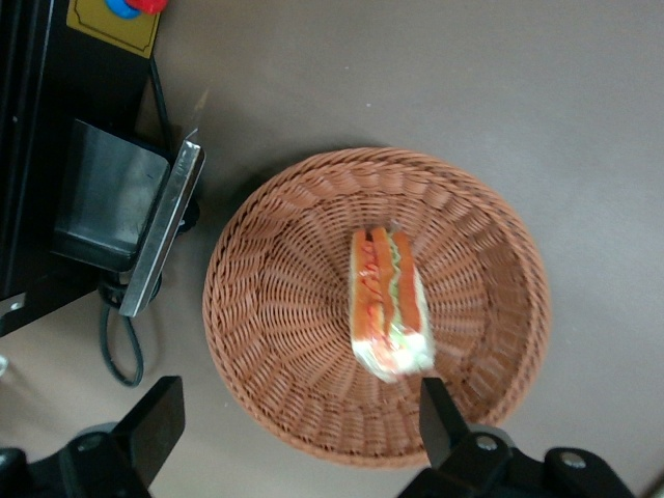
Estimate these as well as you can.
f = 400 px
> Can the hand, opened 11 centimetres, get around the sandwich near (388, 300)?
yep
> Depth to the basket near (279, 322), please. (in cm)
roughly 39 centimetres
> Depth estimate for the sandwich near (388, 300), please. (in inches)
roughly 11 inches
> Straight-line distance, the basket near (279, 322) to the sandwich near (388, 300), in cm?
roughly 15 centimetres
